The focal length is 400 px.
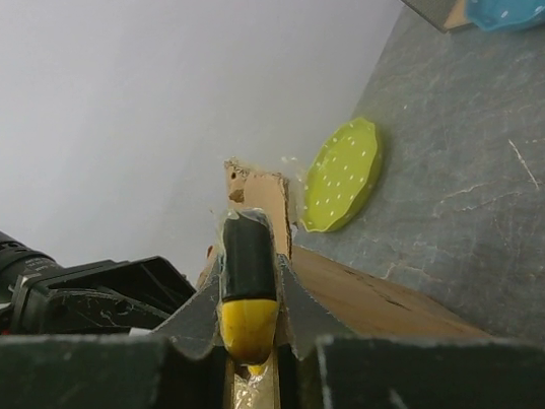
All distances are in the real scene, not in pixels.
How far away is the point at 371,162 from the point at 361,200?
53mm

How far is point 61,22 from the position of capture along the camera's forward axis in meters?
0.61

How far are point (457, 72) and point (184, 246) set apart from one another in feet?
1.71

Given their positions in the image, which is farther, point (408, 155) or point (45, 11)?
point (45, 11)

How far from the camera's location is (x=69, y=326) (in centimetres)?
19.1

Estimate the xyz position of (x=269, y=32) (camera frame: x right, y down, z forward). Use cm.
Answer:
(-0.6, -30.4, 70.3)

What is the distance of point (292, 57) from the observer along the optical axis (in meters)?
0.72

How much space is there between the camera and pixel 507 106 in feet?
1.31

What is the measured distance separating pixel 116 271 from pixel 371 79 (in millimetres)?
591

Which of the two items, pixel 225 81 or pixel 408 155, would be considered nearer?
pixel 408 155

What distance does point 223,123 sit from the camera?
2.333 ft

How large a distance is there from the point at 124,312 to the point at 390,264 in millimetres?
332

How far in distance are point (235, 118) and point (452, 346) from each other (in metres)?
0.71

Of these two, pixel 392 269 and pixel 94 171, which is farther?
pixel 94 171

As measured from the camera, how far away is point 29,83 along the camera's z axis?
617 millimetres

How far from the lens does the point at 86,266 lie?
0.733 feet

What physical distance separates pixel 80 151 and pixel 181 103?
7.39 inches

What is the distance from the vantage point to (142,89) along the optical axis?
26.15 inches

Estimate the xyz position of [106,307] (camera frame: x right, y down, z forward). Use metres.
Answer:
(-0.087, 0.053, 0.204)

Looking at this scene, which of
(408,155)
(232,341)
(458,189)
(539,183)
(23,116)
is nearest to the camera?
(232,341)

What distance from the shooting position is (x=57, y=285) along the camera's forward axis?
0.19 m

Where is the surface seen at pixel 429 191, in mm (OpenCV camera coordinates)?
(178, -15, 454)

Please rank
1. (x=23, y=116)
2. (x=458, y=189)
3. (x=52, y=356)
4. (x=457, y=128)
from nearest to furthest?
(x=52, y=356)
(x=458, y=189)
(x=457, y=128)
(x=23, y=116)
